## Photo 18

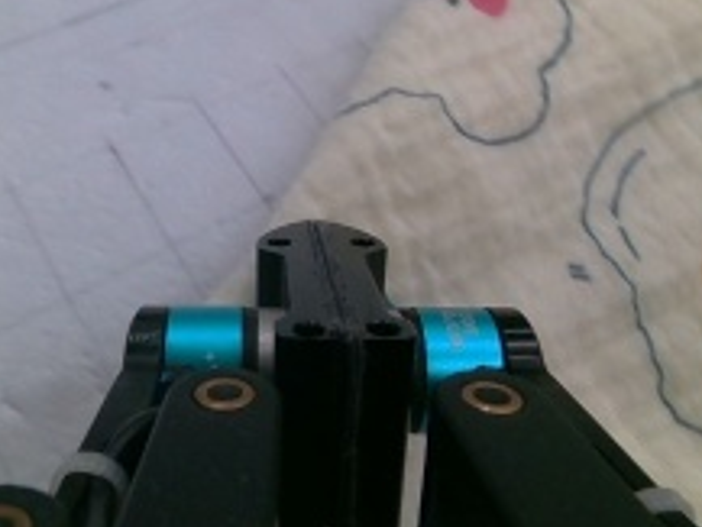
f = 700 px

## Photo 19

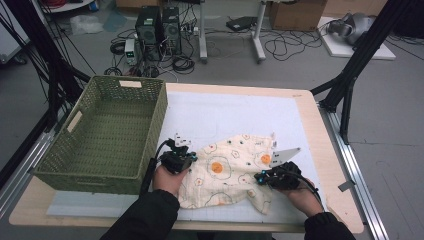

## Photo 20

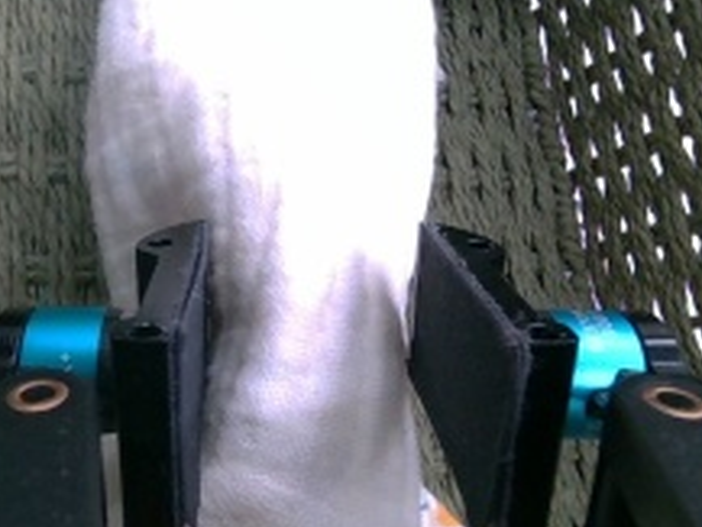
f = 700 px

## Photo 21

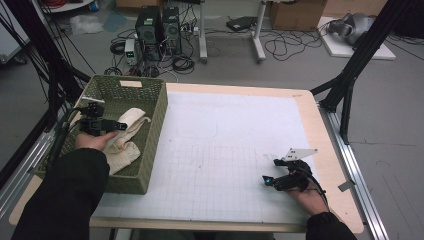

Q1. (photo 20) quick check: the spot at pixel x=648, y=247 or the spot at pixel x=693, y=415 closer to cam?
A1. The spot at pixel x=693, y=415 is in front.

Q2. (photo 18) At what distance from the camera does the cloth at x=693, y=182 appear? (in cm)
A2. About 14.6 centimeters from the camera.

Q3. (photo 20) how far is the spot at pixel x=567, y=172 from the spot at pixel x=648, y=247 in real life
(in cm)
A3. Just about 3.5 centimeters.

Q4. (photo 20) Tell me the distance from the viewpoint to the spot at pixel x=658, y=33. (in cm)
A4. That's 18.7 centimeters.

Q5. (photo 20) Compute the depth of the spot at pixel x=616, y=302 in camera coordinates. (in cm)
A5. It's roughly 19.8 centimeters from the lens.

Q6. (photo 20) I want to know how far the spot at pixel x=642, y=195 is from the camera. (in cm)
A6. Somewhere near 19.1 centimeters.

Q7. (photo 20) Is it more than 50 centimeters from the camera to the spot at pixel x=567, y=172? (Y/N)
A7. N

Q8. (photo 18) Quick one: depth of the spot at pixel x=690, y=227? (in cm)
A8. 13.8 centimeters or so.

